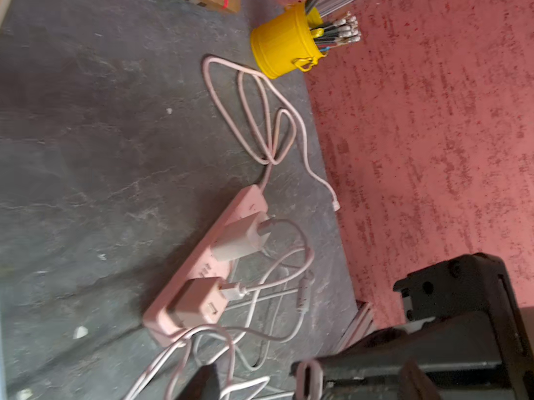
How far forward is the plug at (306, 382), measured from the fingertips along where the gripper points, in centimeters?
1.4 cm.
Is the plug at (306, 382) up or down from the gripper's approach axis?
Down.
